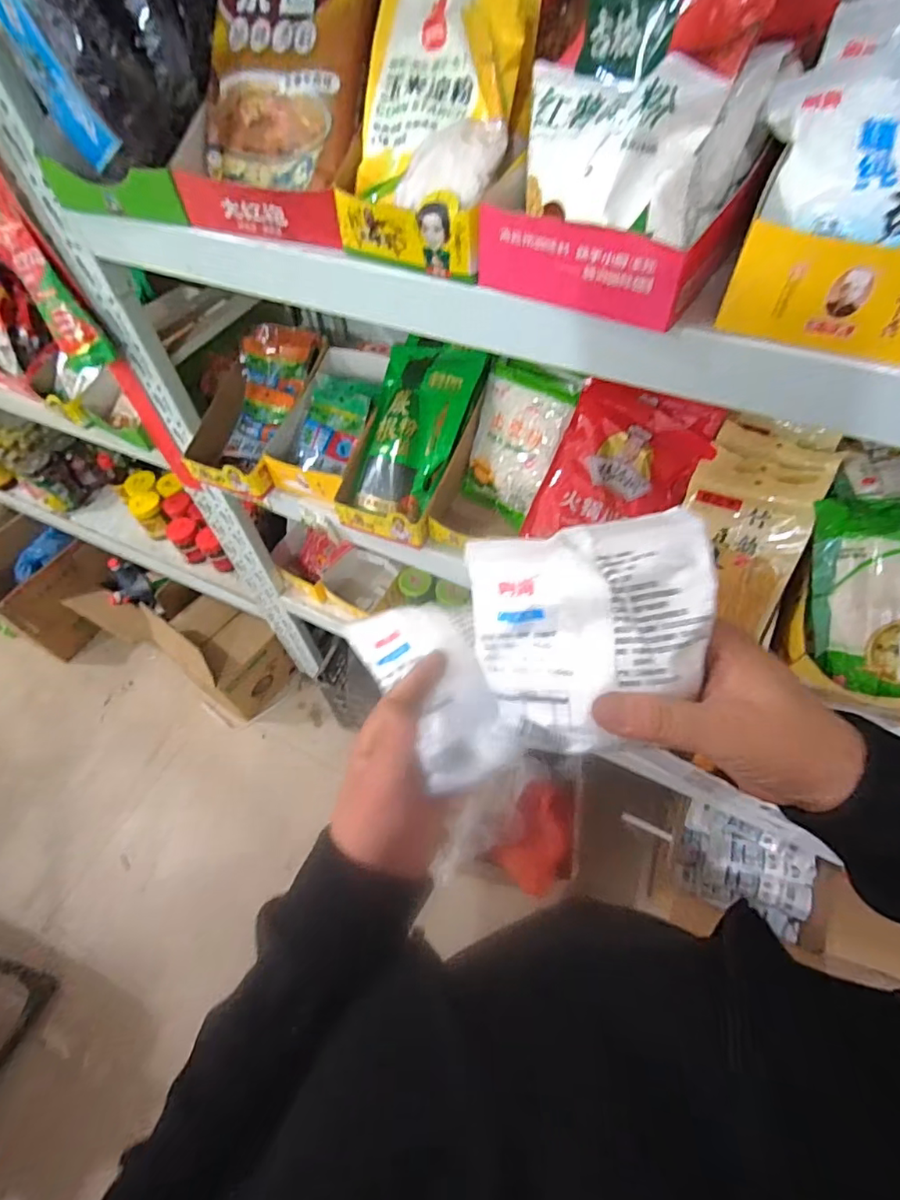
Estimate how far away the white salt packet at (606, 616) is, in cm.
27.4
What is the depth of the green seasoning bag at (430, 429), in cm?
76.8
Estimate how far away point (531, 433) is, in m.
0.743
